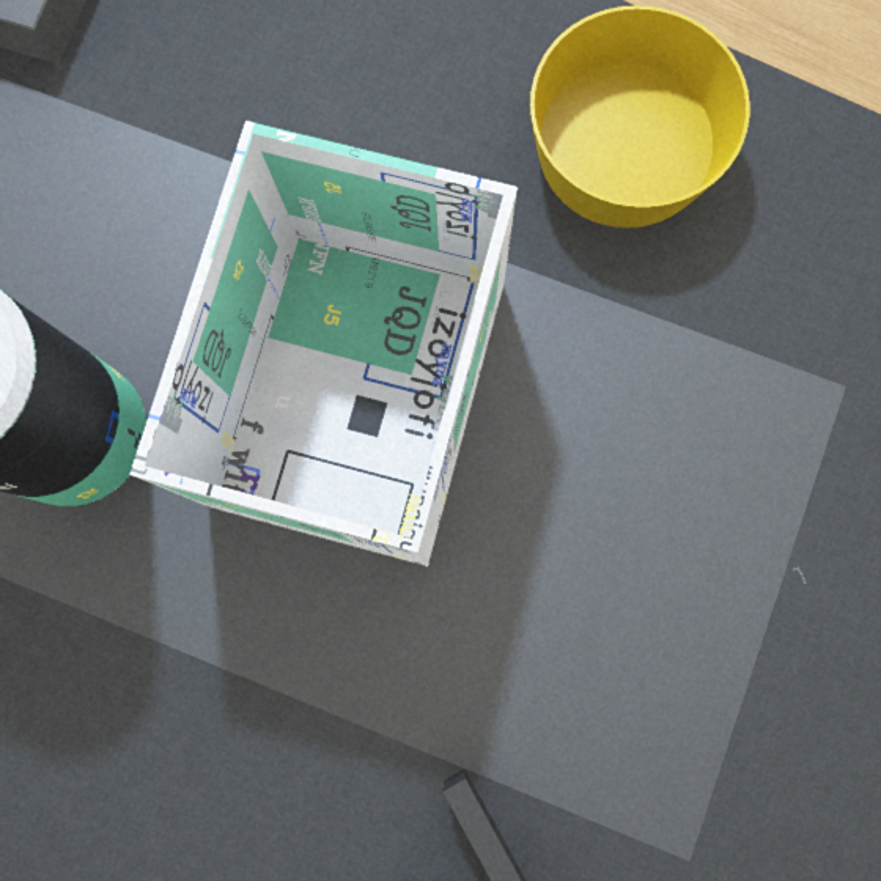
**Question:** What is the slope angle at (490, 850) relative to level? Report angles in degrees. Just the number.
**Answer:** 0

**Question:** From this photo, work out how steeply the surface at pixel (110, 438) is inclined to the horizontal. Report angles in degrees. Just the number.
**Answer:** 90

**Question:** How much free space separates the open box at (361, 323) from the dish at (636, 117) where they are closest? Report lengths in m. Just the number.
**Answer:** 0.042

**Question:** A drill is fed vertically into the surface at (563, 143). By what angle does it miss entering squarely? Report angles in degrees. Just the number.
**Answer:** 0

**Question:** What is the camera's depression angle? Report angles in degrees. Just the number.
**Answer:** 80

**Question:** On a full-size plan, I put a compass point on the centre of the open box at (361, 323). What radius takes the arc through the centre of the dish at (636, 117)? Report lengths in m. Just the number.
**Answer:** 0.171

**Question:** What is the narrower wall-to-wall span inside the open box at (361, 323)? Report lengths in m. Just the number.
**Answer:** 0.092

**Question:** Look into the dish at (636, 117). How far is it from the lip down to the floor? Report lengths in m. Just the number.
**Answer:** 0.033

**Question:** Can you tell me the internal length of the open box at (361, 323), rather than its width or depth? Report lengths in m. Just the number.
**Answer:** 0.125

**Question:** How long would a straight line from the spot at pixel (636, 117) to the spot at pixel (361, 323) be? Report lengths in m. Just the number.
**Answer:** 0.161

